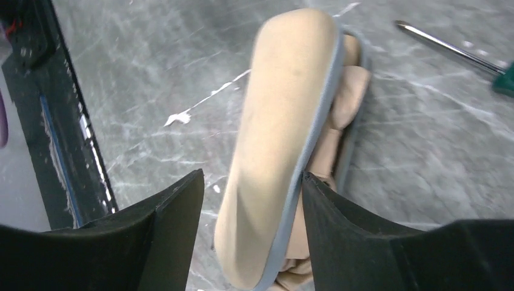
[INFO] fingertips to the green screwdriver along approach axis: 6.7cm
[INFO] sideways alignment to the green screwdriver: right: 15.8cm
